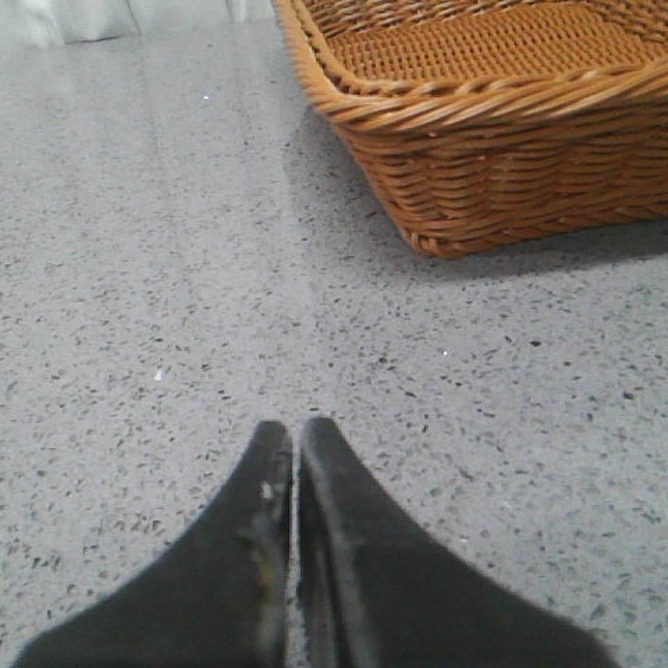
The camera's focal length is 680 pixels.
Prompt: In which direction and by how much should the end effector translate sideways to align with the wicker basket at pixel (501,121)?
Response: 5.9 centimeters to the right.

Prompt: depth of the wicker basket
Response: Estimated at 18.8 centimeters.

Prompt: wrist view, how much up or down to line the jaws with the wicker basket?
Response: That's 5.3 centimeters up, gripper frame.

